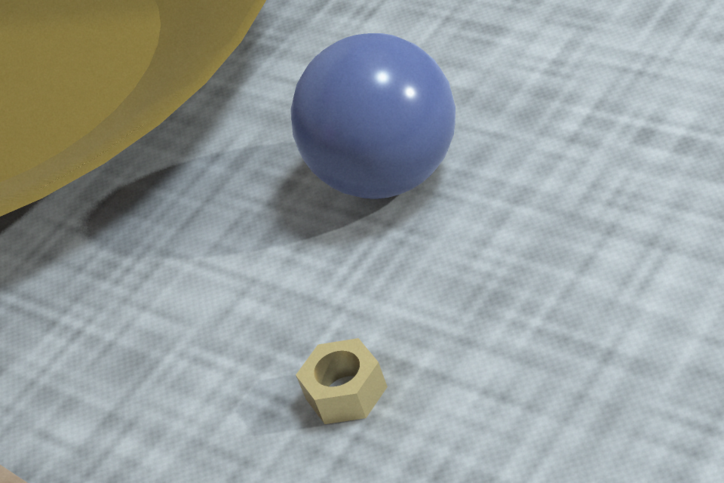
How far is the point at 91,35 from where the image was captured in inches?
18.55

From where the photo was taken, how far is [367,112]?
0.36 m

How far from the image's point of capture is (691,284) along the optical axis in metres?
0.34

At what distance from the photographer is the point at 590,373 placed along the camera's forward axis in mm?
333

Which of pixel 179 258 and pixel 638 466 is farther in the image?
pixel 179 258

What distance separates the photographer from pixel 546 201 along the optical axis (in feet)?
1.23

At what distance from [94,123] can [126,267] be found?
5.9 cm

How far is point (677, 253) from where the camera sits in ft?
1.16

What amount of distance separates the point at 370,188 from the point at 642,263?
6.6 cm

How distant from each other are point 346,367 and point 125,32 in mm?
163

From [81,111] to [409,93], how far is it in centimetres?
11.9

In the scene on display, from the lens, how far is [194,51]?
0.43 meters

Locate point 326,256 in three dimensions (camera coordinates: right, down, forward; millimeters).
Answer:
(-8, 4, 381)

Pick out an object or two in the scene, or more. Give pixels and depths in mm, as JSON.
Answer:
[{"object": "nut", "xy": [338, 367], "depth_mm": 348}]

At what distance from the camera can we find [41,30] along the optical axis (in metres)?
0.48

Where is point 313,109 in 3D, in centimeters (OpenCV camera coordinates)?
(-1.1, -3.1, 36.9)

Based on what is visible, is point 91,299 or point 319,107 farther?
point 91,299

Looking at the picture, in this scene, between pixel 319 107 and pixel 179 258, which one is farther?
pixel 179 258
